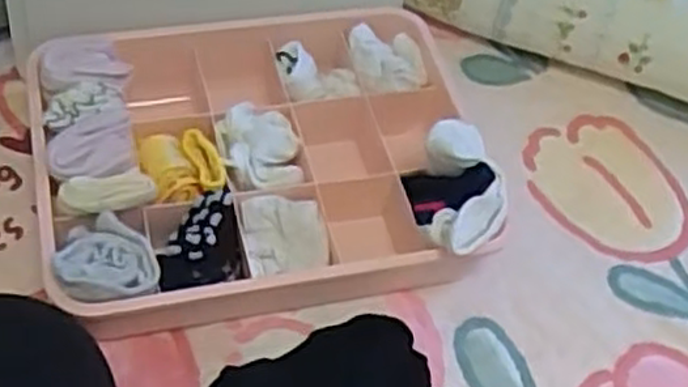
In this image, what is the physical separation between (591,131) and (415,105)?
0.531 feet

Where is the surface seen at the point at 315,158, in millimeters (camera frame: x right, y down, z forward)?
(-23, -28, 717)

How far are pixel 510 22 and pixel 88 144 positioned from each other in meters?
0.380

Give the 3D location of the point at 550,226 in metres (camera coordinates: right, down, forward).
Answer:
(0.157, 0.025, 0.692)

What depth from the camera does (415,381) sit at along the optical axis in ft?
1.916

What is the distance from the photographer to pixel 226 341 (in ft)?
1.943

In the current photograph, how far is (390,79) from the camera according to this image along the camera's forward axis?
0.681 metres

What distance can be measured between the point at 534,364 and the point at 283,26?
1.021 ft

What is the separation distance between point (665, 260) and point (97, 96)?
430 mm

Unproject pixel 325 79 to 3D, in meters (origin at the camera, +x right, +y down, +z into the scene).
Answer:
(-0.015, -0.089, 0.693)

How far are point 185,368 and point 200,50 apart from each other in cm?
25.0

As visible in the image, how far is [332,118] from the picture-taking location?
0.689m

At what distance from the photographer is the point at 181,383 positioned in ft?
1.838

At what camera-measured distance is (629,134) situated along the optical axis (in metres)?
0.753

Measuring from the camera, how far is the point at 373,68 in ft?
2.263

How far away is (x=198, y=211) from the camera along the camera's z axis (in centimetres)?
58.8

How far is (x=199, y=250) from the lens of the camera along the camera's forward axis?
1.855 feet
